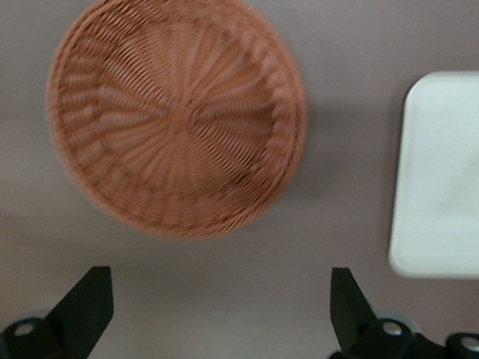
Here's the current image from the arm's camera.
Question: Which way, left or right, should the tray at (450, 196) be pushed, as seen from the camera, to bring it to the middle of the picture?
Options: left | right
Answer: left

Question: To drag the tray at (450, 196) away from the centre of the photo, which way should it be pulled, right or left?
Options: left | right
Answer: right

